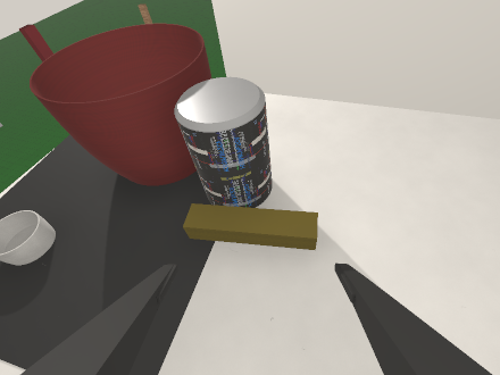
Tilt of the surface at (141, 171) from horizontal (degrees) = 75
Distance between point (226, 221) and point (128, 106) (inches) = 4.9
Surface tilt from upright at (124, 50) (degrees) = 2
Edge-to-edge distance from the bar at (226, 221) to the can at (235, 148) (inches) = 0.2
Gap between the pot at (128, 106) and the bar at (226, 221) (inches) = 2.0
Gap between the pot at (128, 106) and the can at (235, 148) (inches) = 0.2
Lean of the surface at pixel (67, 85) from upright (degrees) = 2
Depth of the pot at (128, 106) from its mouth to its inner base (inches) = 4.6
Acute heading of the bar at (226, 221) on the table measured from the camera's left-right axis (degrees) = 10
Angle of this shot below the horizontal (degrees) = 48
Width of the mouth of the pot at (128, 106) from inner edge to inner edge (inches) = 6.2
